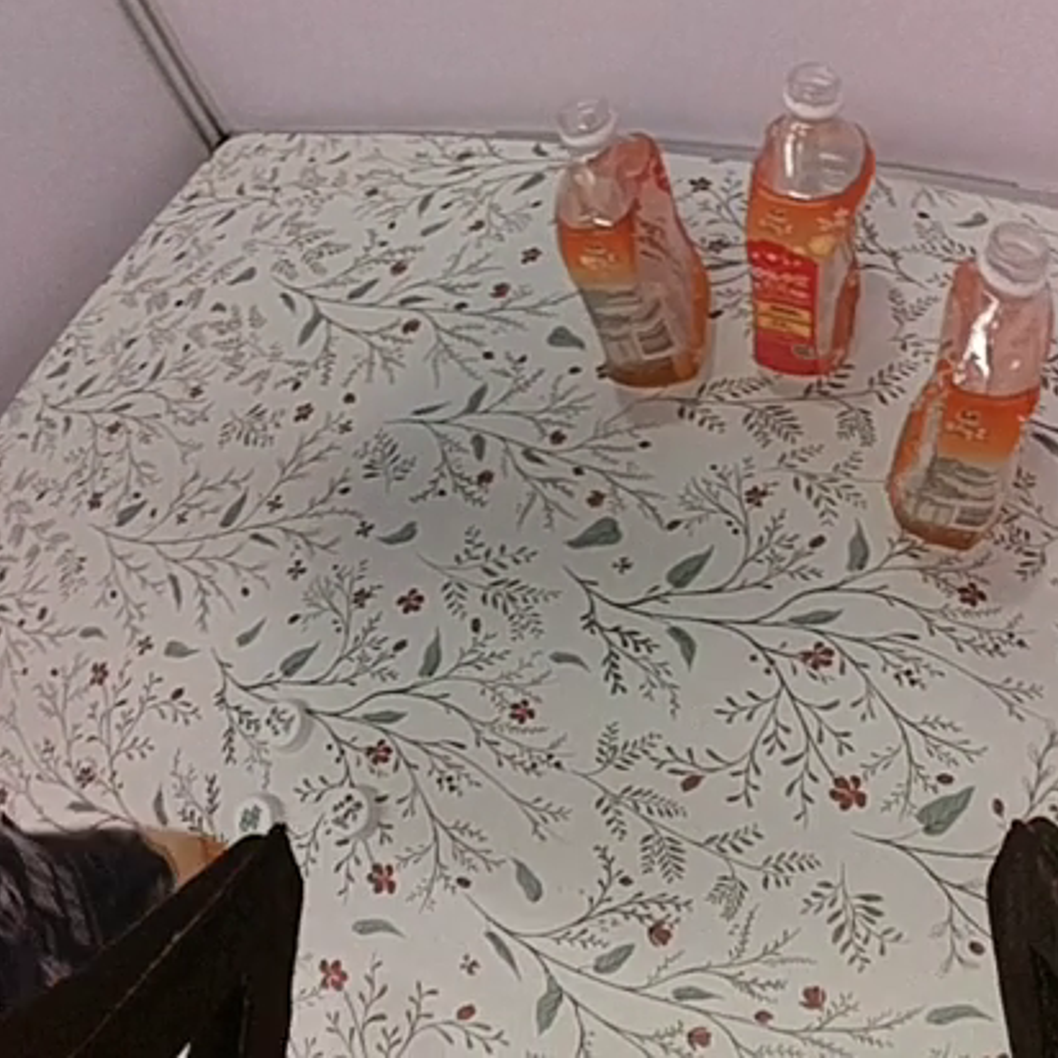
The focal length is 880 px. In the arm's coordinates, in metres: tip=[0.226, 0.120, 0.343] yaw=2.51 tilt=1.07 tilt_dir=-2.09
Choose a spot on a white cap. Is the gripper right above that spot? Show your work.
White cap: at (815, 83)
Going straight down, the gripper lands at: (784, 949)
Offset right in the picture ~ 0.068 m
Offset up in the picture ~ 0.371 m
Picture right, in the arm's axes = (cos(yaw), sin(yaw)) = (cos(2.51), sin(2.51)) = (-0.807, 0.590)
Picture up, in the arm's axes = (-sin(yaw), cos(yaw)) = (-0.590, -0.807)
Move = offset right * picture right + offset up * picture up = 0.068 * (-0.807, 0.590) + 0.371 * (-0.590, -0.807) = (-0.274, -0.259) m
Target = tip + move = (0.226, 0.120) + (-0.274, -0.259) = (-0.048, -0.139) m
Distance to move = sqrt((-0.274)**2 + (-0.259)**2) = 0.377 m
Lined up (within 0.02 m)? 0.377 >= 0.02, so no
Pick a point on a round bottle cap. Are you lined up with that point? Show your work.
Round bottle cap: at (288, 725)
Going straight down, the gripper lands at: (784, 949)
Offset right in the picture ~ -0.277 m
Offset up in the picture ~ 0.126 m
Picture right, in the arm's axes = (cos(yaw), sin(yaw)) = (cos(2.51), sin(2.51)) = (-0.807, 0.590)
Picture up, in the arm's axes = (-sin(yaw), cos(yaw)) = (-0.590, -0.807)
Move = offset right * picture right + offset up * picture up = -0.277 * (-0.807, 0.590) + 0.126 * (-0.590, -0.807) = (0.149, -0.265) m
Target = tip + move = (0.226, 0.120) + (0.149, -0.265) = (0.375, -0.145) m
Distance to move = sqrt(0.149**2 + (-0.265)**2) = 0.304 m
Lined up (within 0.02 m)? 0.304 >= 0.02, so no
